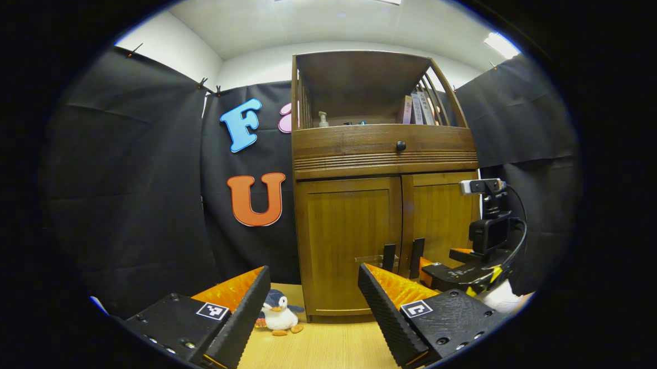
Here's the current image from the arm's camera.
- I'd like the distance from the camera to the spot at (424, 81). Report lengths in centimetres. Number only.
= 58.2
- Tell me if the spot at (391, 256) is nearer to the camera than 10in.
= No
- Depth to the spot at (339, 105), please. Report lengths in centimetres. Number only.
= 82.3
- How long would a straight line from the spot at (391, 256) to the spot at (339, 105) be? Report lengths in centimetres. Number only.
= 78.9
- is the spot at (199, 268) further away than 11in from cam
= Yes
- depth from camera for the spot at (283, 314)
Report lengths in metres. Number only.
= 0.398
